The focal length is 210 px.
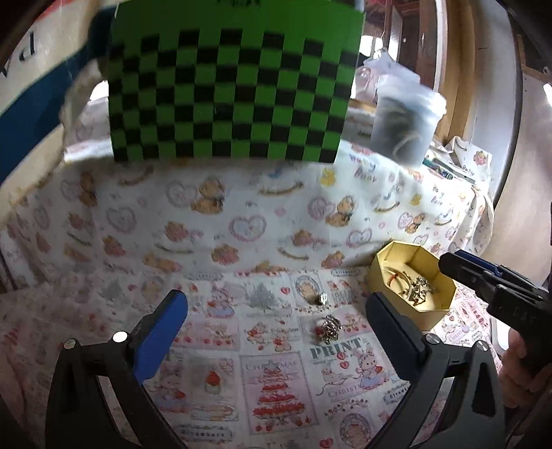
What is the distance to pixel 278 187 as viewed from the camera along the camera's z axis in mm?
188

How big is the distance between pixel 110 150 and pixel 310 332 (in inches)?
10.36

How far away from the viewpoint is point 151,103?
10.4 cm

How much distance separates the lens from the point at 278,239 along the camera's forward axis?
0.227 m

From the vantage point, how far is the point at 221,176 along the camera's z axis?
0.563ft

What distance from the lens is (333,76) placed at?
0.113 m

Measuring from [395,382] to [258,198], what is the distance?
22.4 cm

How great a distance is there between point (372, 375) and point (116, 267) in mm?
307

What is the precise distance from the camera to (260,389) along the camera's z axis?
13.8cm

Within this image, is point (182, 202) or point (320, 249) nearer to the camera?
point (182, 202)

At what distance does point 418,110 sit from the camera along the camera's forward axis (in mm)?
171

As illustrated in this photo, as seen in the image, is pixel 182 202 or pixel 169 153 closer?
pixel 169 153

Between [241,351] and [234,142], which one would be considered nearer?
[234,142]

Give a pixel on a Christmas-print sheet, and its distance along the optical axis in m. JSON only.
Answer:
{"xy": [276, 380], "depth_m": 0.146}

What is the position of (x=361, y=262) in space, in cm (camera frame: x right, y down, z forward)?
(12.0, 4.4, 27.6)

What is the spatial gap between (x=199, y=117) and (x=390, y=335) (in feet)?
0.533

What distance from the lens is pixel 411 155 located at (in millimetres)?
209

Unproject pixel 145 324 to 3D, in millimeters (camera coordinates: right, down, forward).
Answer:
(-54, 39, 71)
